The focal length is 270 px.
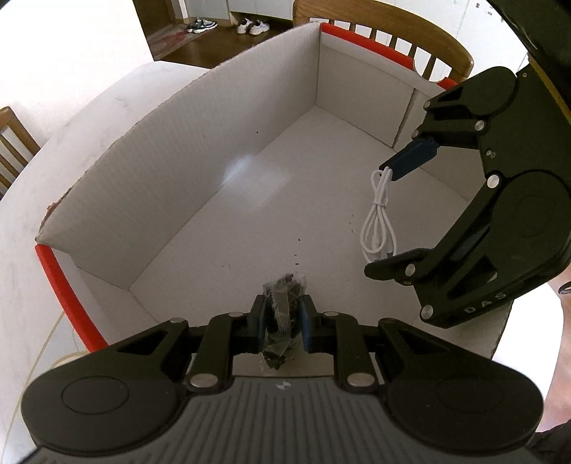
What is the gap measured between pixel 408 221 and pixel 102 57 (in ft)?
3.75

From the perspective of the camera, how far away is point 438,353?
0.07 m

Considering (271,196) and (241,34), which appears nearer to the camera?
(271,196)

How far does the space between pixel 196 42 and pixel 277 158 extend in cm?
230.8

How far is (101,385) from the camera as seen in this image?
0.05 meters

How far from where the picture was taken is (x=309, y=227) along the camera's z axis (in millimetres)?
237

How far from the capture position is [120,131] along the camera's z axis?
294 mm

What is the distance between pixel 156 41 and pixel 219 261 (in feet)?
9.13

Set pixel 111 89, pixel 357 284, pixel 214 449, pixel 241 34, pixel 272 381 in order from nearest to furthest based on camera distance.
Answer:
pixel 214 449, pixel 272 381, pixel 357 284, pixel 111 89, pixel 241 34

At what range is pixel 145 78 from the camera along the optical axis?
0.34 metres

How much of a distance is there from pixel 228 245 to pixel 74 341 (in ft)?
0.62

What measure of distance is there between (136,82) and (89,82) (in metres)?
0.70

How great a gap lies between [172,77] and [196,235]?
287 millimetres

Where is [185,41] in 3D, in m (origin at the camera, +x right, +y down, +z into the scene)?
(-0.864, -1.765, 1.761)

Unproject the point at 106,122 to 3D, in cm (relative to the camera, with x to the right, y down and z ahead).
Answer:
(-26.1, -17.8, 30.5)

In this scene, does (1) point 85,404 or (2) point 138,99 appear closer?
(1) point 85,404

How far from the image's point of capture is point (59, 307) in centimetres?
20.5

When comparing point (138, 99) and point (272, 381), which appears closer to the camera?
point (272, 381)

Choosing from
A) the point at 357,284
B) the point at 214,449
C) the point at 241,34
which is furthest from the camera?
the point at 241,34

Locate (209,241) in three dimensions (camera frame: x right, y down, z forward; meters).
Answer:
(-0.066, -0.002, 0.233)

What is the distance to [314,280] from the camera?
218mm

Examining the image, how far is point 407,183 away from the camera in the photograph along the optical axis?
0.25 metres

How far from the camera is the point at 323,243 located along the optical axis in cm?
23.1
